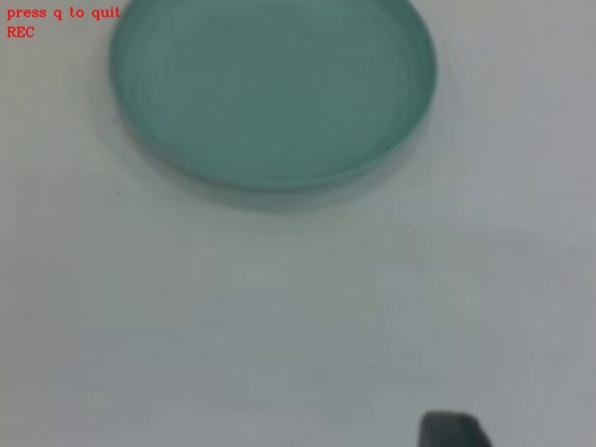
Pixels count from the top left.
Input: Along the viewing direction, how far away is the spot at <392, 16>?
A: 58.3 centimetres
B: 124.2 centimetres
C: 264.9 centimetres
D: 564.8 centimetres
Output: A: 58.3 centimetres
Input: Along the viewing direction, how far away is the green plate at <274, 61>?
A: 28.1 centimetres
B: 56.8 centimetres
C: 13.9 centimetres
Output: B: 56.8 centimetres
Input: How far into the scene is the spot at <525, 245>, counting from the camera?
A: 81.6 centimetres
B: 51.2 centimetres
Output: B: 51.2 centimetres
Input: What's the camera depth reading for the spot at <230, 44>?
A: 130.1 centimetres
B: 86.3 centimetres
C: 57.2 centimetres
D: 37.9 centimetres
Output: C: 57.2 centimetres
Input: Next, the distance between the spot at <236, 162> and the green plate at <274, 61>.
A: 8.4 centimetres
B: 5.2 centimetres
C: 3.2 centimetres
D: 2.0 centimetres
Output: A: 8.4 centimetres
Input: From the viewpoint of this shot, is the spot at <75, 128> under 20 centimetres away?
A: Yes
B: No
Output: B: No
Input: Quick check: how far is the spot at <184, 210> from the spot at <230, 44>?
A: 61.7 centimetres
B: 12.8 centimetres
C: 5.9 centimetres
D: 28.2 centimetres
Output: B: 12.8 centimetres
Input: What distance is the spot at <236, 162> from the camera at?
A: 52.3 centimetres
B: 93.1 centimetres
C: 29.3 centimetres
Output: A: 52.3 centimetres
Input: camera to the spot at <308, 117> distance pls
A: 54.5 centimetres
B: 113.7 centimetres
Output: A: 54.5 centimetres
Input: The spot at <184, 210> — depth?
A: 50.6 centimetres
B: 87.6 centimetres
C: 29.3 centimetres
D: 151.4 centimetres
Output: A: 50.6 centimetres
